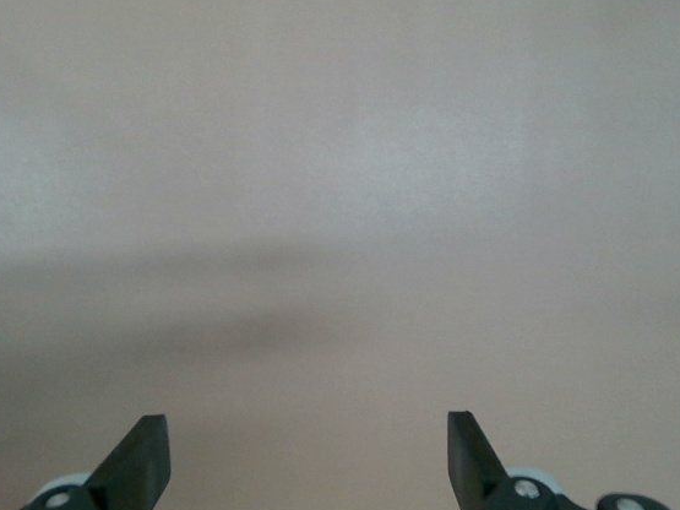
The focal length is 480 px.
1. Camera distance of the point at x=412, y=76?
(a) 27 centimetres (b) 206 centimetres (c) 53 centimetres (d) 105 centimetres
(c) 53 centimetres
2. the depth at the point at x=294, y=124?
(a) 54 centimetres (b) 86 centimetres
(a) 54 centimetres
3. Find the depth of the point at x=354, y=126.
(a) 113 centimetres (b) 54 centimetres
(b) 54 centimetres
